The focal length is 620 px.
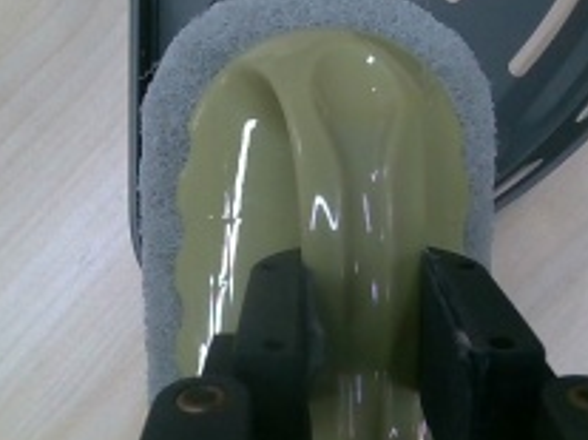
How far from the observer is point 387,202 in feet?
0.323

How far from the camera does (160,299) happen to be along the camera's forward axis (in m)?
0.132

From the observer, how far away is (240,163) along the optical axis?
0.109 metres

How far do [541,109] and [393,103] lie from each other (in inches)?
7.14

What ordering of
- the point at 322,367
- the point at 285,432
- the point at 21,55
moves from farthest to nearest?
the point at 21,55
the point at 322,367
the point at 285,432

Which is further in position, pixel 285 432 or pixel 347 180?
pixel 347 180

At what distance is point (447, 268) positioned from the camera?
9.5 cm

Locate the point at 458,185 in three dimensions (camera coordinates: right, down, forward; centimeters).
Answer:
(3.2, -0.6, 11.8)

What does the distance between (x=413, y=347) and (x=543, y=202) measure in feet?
0.602

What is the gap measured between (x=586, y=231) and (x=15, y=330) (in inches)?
9.58

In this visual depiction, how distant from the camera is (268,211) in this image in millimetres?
107

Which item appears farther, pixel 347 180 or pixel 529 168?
pixel 529 168

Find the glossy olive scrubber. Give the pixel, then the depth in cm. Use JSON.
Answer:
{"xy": [328, 205], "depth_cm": 9.8}

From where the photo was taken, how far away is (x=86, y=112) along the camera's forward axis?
248 mm

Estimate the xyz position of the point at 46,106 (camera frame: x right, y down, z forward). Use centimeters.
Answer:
(-9.8, -4.5, 24.7)

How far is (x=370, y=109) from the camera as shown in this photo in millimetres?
101

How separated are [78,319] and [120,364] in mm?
26

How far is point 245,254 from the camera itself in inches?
4.35
